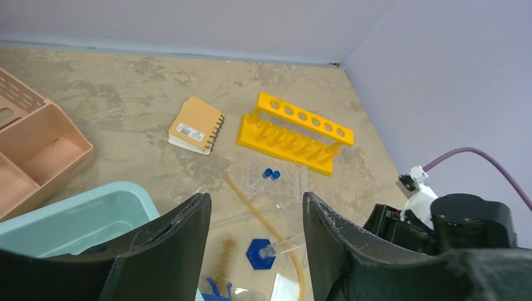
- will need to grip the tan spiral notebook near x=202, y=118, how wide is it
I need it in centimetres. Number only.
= 8.5
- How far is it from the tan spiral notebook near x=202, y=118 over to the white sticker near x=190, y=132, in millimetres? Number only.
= 43
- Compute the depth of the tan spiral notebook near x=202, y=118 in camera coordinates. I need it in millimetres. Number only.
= 537
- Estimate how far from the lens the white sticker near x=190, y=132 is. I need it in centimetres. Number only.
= 51.0
